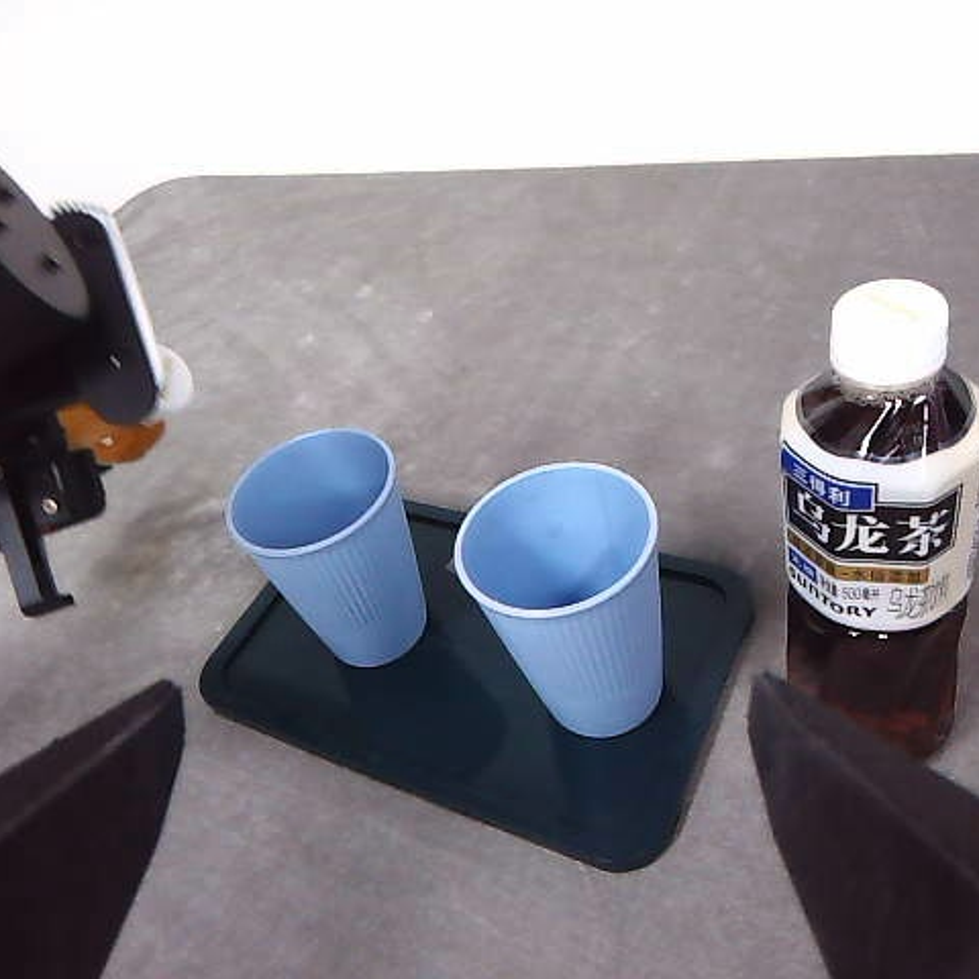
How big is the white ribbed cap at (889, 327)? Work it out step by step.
Physical span ≈ 3.3 cm
Endpoints: (889, 280), (889, 388)
Apparent span = 388 − 280 = 108 px
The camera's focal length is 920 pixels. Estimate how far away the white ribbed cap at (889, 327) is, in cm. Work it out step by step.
Distance from the camera = focal length × physical span / apparent span = 920 × 3.3 / 108 = 28.1 cm
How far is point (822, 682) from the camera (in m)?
0.35
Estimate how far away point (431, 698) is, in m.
0.46
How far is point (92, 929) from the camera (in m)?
0.10
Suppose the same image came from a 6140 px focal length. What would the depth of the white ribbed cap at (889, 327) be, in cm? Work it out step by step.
Distance from the camera = focal length × physical span / apparent span = 6140 × 3.3 / 108 = 187.6 cm
